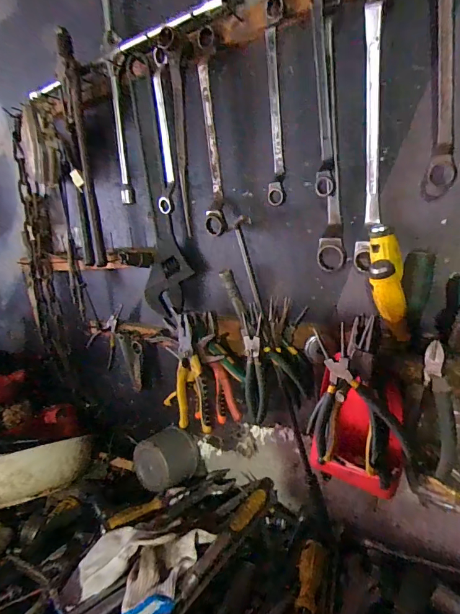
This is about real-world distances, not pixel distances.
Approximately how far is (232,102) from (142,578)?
0.70m

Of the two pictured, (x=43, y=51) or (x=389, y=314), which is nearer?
(x=389, y=314)

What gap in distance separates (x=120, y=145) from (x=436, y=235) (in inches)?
21.01

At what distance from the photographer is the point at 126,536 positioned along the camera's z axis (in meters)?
0.61

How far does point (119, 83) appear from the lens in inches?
25.68

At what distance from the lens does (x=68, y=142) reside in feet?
2.41

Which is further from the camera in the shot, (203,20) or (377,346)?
(203,20)

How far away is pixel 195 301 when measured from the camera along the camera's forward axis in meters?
0.71

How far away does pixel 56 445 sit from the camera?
825mm

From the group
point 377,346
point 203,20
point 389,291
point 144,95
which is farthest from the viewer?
point 144,95

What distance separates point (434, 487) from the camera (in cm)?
45.9

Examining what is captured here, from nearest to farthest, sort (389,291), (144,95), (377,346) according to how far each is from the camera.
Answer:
1. (389,291)
2. (377,346)
3. (144,95)

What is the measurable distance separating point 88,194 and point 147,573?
0.62m

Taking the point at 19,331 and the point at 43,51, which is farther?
the point at 19,331

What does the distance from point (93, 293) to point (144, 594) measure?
23.02 inches

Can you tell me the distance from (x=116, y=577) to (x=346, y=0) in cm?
81.8

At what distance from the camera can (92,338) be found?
90.3cm

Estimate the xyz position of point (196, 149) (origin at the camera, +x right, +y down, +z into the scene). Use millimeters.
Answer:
(-56, -264, 647)

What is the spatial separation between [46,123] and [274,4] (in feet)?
1.52

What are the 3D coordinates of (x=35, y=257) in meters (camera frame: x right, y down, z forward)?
(-0.464, -0.119, 0.919)

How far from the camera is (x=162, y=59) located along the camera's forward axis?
23.22 inches

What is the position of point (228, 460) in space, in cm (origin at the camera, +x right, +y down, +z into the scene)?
(-0.3, 32.2, 80.7)

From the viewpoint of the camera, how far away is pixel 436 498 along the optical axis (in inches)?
17.74
